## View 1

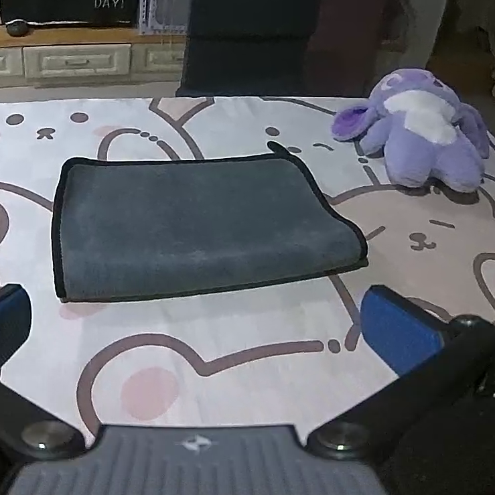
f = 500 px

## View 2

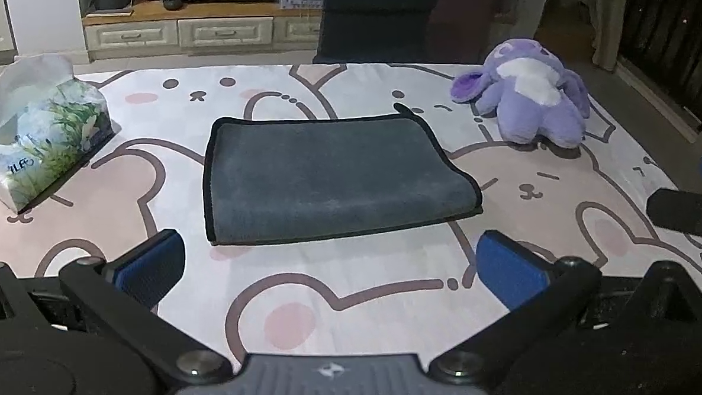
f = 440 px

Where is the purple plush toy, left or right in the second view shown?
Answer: Right.
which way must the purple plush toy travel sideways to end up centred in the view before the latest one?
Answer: Left.
